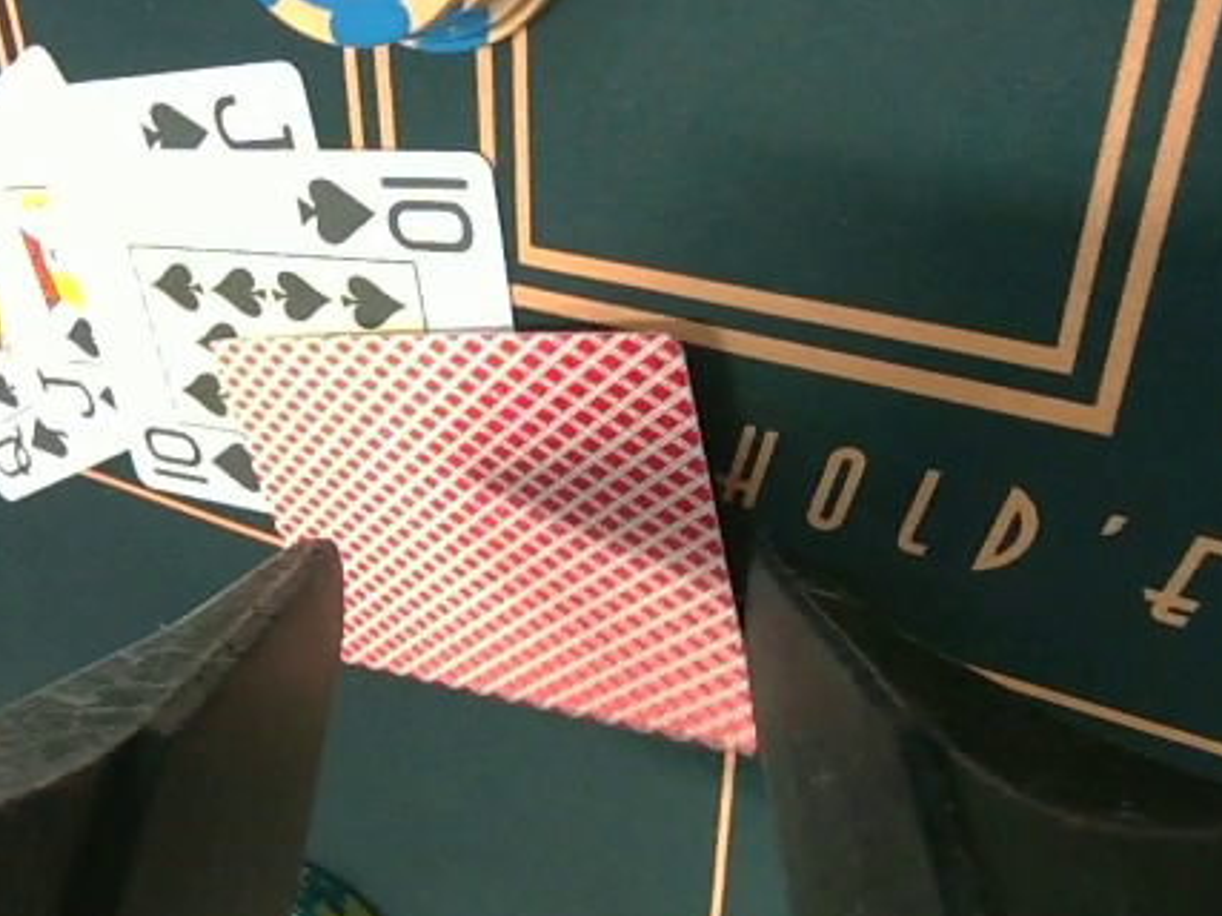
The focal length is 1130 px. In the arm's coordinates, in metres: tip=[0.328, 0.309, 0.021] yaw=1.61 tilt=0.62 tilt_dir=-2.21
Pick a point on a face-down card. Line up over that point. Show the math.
Face-down card: at (502, 505)
Where the gripper would land: (585, 527)
Error right in the picture ≈ -0.014 m
Error up in the picture ≈ -0.001 m
Picture right, in the arm's axes = (cos(yaw), sin(yaw)) = (cos(1.61), sin(1.61)) = (-0.039, 0.999)
Picture up, in the arm's axes = (-sin(yaw), cos(yaw)) = (-0.999, -0.039)
Move = error right × picture right + error up × picture up = -0.014 × (-0.039, 0.999) + (-0.001) × (-0.999, -0.039) = (0.002, -0.014) m
New position = tip + move = (0.328, 0.309) + (0.002, -0.014) = (0.330, 0.295) m
Length of the move = √(0.002² + (-0.014)²) = 0.014 m
Lined up before moving (within 0.02 m)? 0.014 < 0.02, so yes
